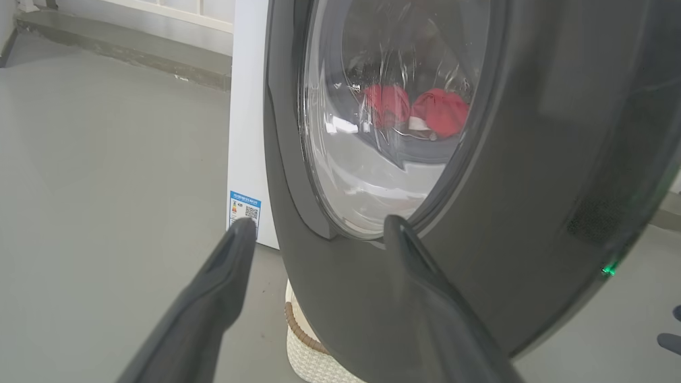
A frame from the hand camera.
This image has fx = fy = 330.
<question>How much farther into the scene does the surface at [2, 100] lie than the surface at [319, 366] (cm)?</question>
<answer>52.0</answer>
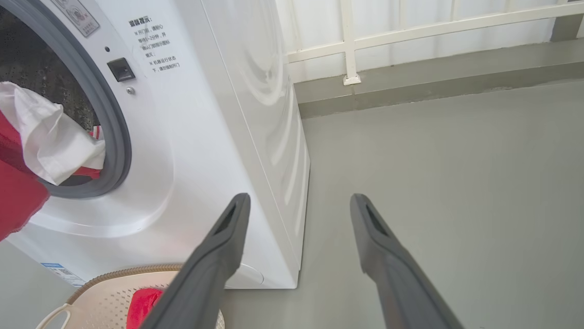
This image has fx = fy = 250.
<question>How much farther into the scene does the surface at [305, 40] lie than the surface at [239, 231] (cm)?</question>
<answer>109.4</answer>
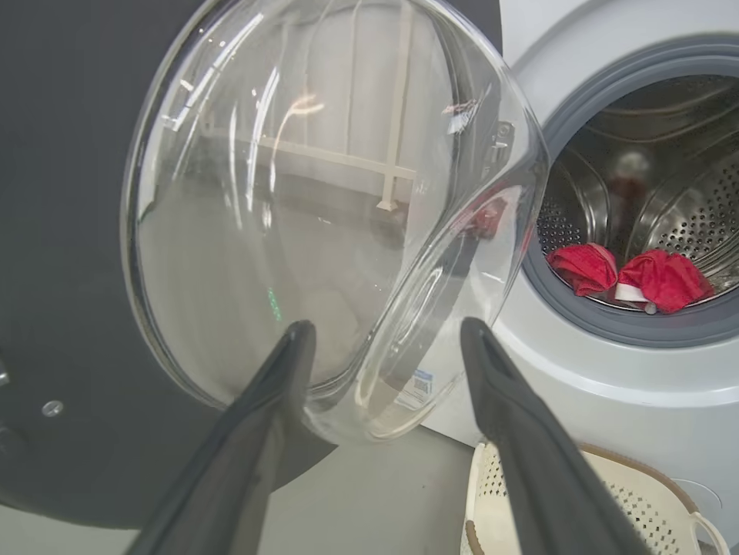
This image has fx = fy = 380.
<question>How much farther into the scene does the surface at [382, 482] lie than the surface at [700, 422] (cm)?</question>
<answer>13.5</answer>
